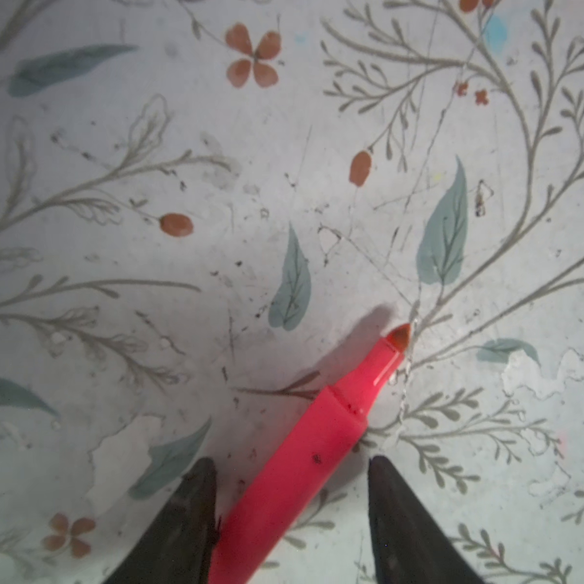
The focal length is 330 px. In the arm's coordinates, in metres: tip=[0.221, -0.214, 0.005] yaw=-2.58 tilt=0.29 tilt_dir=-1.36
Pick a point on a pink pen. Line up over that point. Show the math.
Pink pen: at (332, 420)
Spot straight below the gripper: (293, 477)
Gap right in the image ≈ 0.009 m
Gap up in the image ≈ 0.020 m
Image right, in the arm's axes = (cos(yaw), sin(yaw)) = (cos(-2.58), sin(-2.58)) = (-0.846, -0.533)
Image up, in the arm's axes = (-sin(yaw), cos(yaw)) = (0.533, -0.846)
Move = gap right × image right + gap up × image up = 0.009 × (-0.846, -0.533) + 0.020 × (0.533, -0.846) = (0.003, -0.022) m
Goal = tip + move = (0.221, -0.214) + (0.003, -0.022) = (0.224, -0.236) m
Length of the move = √(0.003² + (-0.022)²) = 0.022 m
Already lined up (within 0.02 m)? 0.022 ≥ 0.02, so no
